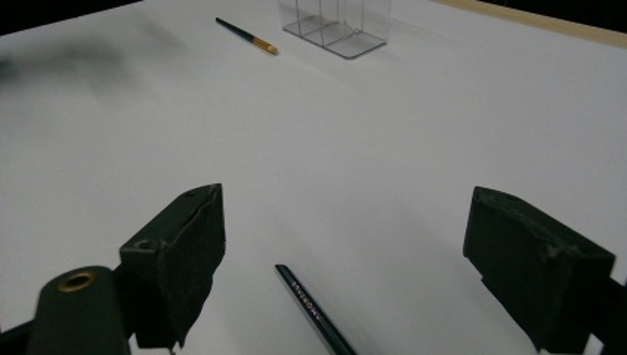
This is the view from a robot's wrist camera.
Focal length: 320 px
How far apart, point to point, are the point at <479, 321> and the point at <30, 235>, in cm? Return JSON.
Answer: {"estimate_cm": 26.5}
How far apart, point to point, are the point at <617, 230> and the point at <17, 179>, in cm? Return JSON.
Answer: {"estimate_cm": 39.5}
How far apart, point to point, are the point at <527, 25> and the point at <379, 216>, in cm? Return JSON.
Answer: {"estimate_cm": 31.0}
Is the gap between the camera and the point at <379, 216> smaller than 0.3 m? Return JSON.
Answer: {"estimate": true}
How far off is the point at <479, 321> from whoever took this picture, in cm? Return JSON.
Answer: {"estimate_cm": 14.3}
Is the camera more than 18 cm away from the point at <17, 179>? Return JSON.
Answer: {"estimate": true}
